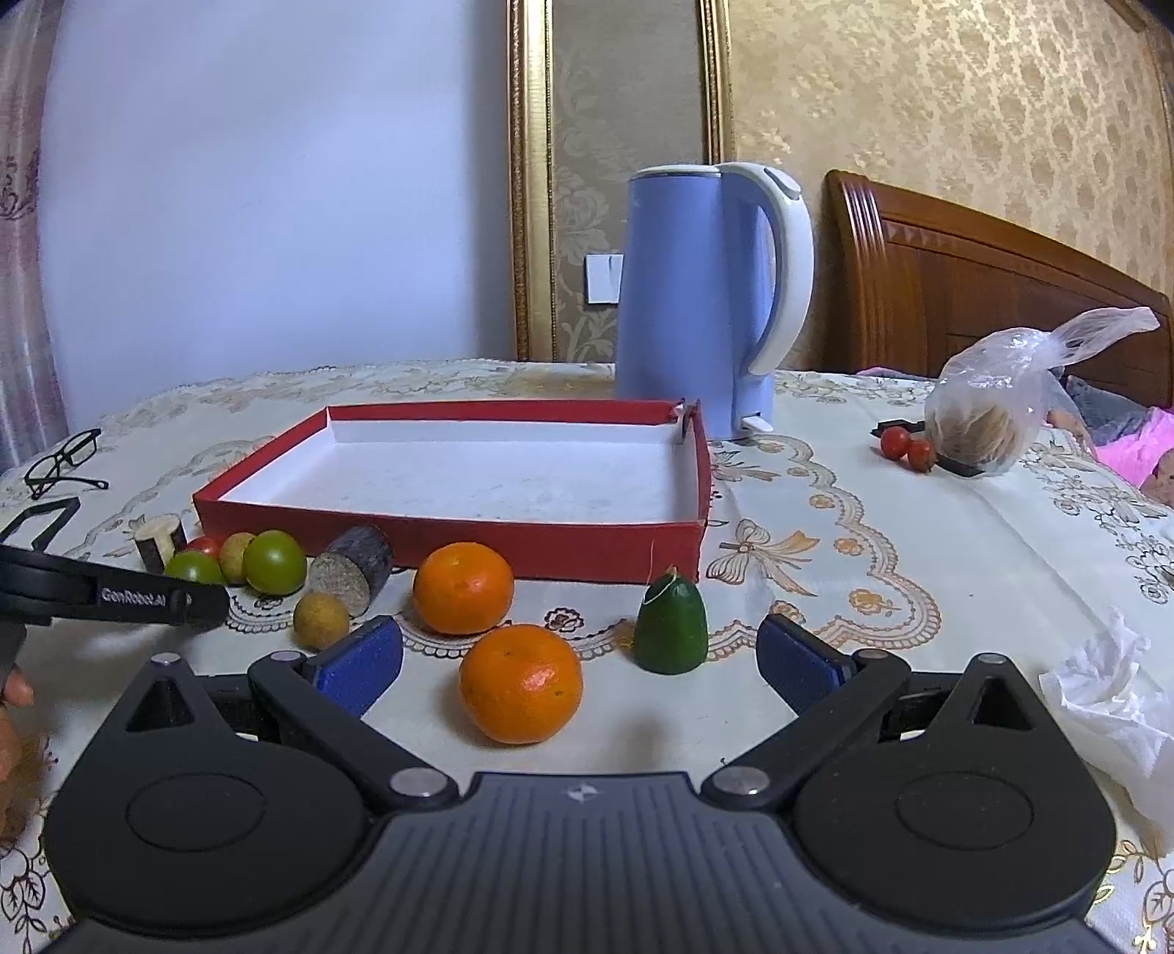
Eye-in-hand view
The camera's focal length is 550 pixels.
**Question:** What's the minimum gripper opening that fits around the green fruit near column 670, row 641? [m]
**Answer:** about 0.028 meters

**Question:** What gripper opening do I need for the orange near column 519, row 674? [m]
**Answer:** about 0.042 meters

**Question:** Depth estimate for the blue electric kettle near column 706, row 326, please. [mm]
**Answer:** about 419 millimeters

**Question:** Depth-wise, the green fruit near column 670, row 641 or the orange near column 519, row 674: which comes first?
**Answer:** the orange

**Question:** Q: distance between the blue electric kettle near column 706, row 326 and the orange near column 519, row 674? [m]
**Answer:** about 0.335 meters

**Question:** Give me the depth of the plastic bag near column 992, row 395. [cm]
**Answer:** about 33.3 centimeters

